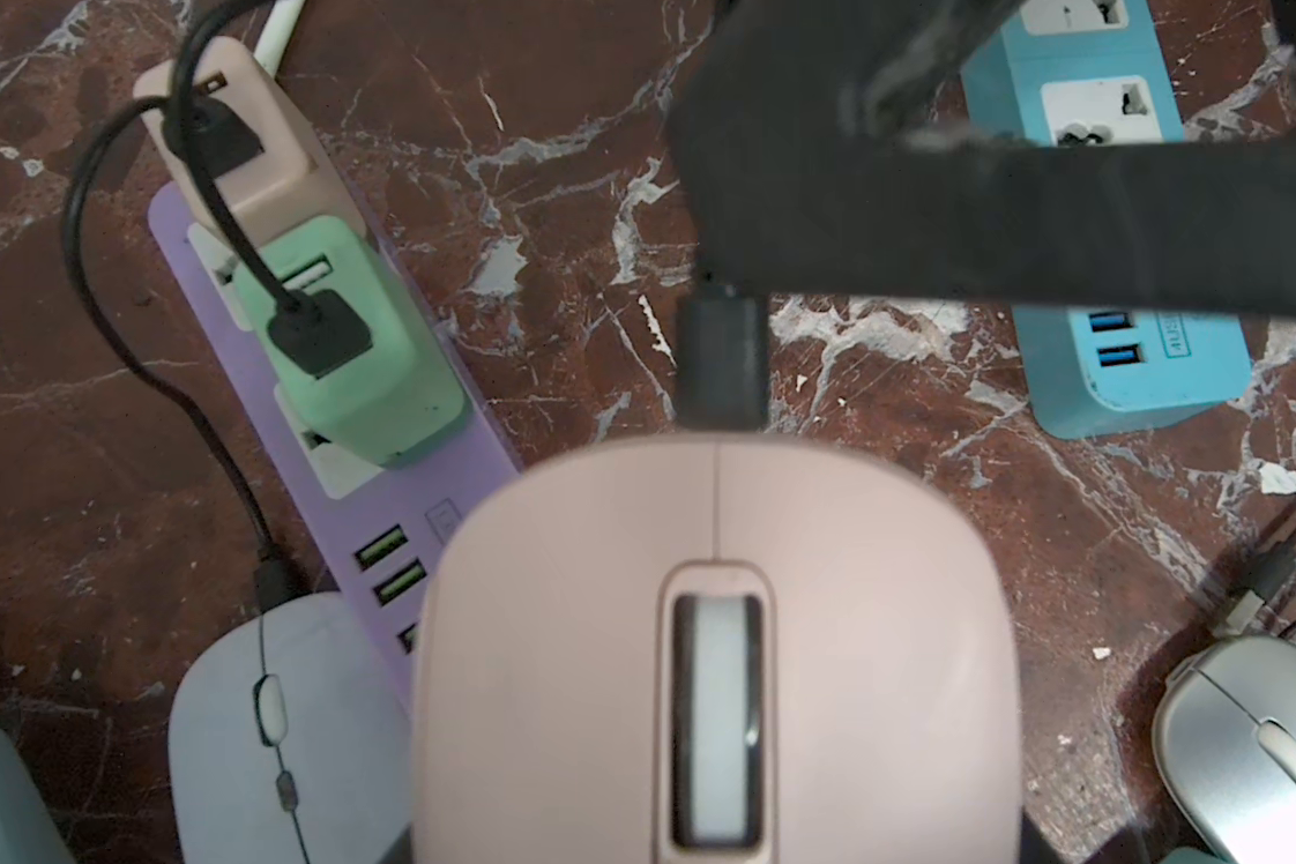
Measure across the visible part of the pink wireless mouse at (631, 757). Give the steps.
True span ≈ 5.1 cm
Endpoints: (414, 757), (1019, 757)
Span in pixels = 1019 − 414 = 605 px
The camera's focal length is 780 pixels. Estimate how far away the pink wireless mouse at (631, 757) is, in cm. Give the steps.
Depth = focal length × true span / span in pixels = 780 × 5.1 / 605 = 6.6 cm
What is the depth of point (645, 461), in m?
0.068
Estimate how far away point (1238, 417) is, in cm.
24.5
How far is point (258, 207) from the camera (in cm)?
16.5
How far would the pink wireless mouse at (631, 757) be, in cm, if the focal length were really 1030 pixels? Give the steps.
Depth = focal length × true span / span in pixels = 1030 × 5.1 / 605 = 8.7 cm
